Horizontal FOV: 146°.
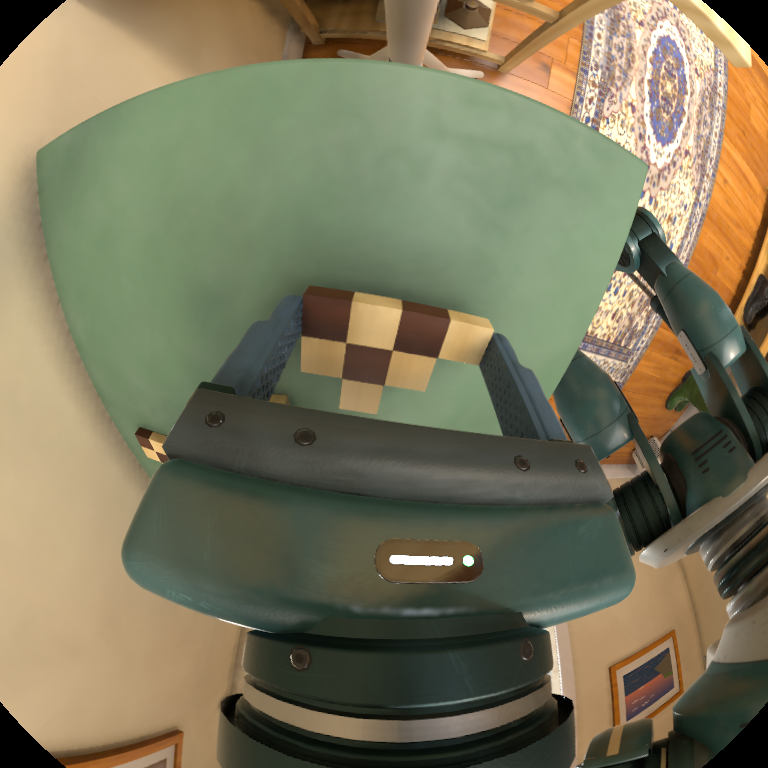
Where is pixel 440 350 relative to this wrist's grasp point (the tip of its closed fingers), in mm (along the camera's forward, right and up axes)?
(2, 23, -11)

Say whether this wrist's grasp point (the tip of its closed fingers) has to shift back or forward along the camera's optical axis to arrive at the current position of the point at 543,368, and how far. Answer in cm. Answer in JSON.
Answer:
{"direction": "forward", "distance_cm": 5.4}

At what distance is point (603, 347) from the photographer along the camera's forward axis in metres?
1.05

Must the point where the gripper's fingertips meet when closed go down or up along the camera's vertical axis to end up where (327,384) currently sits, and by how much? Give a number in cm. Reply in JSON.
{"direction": "down", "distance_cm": 2.8}

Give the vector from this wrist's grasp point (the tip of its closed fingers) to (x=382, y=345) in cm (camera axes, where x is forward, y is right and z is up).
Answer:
(0.1, -0.7, -0.8)

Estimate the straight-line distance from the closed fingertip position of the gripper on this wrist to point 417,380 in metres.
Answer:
0.03

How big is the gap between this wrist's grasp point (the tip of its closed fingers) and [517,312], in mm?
86

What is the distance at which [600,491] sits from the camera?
61 mm

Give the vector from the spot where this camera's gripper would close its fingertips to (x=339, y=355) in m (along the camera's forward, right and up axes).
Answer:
(0.006, -0.030, -0.013)

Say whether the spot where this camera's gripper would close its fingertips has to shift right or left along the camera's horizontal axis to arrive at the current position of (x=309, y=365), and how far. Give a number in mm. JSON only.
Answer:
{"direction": "left", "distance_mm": 47}

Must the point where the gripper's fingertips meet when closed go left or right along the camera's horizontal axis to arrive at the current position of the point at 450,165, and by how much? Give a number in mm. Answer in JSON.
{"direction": "right", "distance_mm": 28}

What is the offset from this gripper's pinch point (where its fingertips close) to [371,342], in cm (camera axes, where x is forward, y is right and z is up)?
(0.0, -1.3, -0.7)

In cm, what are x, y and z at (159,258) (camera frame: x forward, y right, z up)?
(15.4, -15.5, 8.7)

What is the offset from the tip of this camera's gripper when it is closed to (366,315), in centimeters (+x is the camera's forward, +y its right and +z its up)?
(-1.0, -1.5, 0.5)

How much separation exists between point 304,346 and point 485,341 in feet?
0.31

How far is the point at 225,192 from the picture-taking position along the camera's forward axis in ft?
0.43

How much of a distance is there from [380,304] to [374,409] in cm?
6.7

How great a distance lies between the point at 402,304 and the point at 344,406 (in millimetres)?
72

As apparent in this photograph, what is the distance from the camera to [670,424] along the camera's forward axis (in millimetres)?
1374

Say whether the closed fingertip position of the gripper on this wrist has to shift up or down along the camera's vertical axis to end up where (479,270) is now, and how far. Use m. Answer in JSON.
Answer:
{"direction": "up", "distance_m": 0.039}
